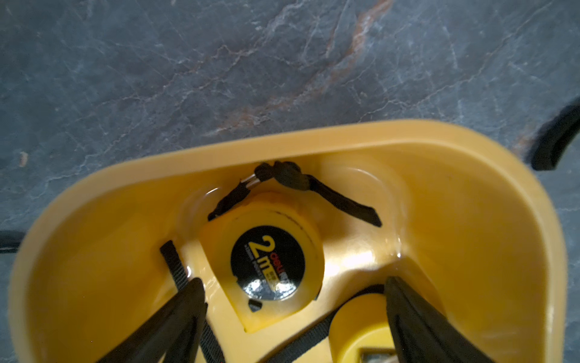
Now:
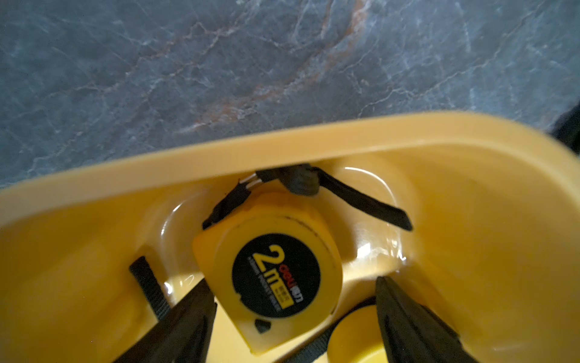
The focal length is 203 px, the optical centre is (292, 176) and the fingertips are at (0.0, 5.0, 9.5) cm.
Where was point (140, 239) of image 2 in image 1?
[170, 225]
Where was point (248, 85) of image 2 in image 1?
[263, 96]
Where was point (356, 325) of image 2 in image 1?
[352, 310]
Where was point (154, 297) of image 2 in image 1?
[178, 276]
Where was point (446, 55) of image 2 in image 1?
[435, 71]
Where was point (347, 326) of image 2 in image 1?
[345, 311]
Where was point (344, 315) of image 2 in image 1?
[344, 302]
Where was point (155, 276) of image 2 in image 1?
[180, 258]
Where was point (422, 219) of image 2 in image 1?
[414, 214]
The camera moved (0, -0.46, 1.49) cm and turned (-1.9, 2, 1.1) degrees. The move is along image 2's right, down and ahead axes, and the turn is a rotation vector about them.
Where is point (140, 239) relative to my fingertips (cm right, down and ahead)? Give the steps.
In image 1: (170, 225)
Lens distortion: small
With the camera's turn undone = (170, 225) rotated by (1.9, -2, -1.1) degrees = (162, 221)
Disparity in x = 162 - 140 = 22 px
Pixels from centre = 162 - 292 = -130 px
Depth = (focal length * move right - pixels from centre * move ahead) / disparity = (203 * 0 - (-130) * 1.49) / 22 = (0 - (-193.7)) / 22 = 193.7 / 22 = 8.8 cm
Right of the camera = (x - centre x) * depth / focal length = (140 - 292) * 8.8 / 203 = -6.6 cm
Down from the camera = (y - centre y) * depth / focal length = (239 - 176) * 8.8 / 203 = 2.7 cm
From the fingertips = (right, down, depth) - fingertips = (-6.6, 2.7, 8.8) - (0.0, 5.0, 9.5) = (-6.6, -2.3, -0.7) cm
Between the fingers? no
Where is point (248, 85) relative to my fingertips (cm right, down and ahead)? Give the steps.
In image 1: (263, 96)
Lens distortion: small
With the camera's turn undone = (263, 96) rotated by (1.9, -2, -1.1) degrees = (254, 88)
Disparity in x = 254 - 248 = 6 px, too small to triangulate
Depth ≈ 9.3 cm
Right of the camera ≈ -2.1 cm
Down from the camera ≈ -3.9 cm
From the fingertips = (right, down, depth) - fingertips = (-2.1, -3.9, 9.3) - (0.0, 5.0, 9.5) = (-2.1, -8.9, -0.2) cm
Between the fingers? no
